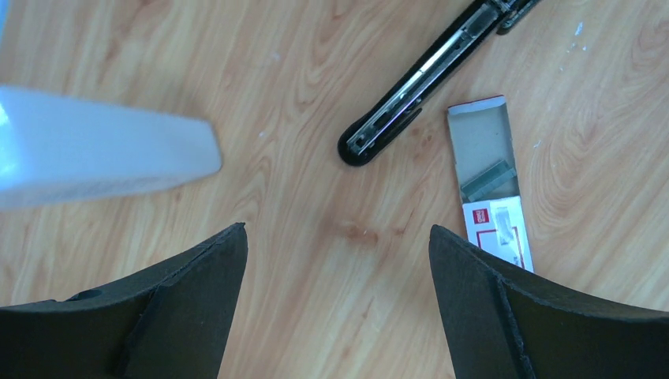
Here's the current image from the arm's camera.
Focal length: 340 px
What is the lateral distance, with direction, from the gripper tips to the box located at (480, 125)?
101 mm right.
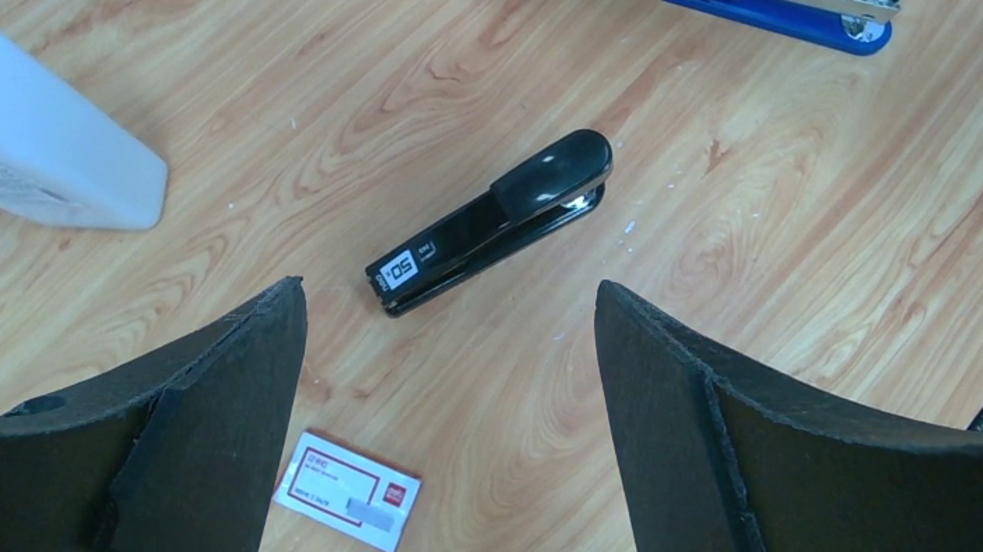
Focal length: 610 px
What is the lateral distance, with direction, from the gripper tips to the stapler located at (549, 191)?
49 mm right.
